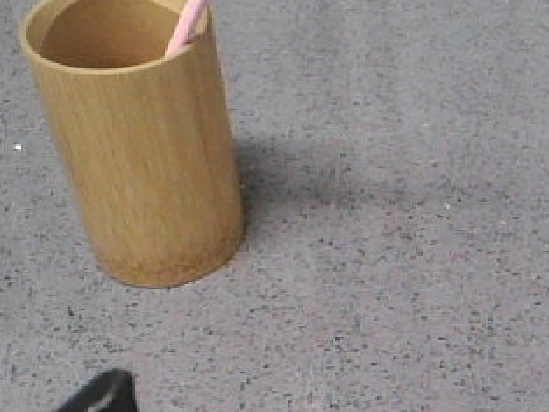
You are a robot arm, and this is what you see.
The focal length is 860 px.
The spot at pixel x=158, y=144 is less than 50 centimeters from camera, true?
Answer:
yes
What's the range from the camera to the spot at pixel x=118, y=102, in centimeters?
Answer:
~35.4 centimeters
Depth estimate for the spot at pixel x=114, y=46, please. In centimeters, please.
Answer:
~41.8 centimeters
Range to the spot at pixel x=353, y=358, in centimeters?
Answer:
~39.3 centimeters
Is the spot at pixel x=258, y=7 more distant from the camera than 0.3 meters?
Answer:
yes
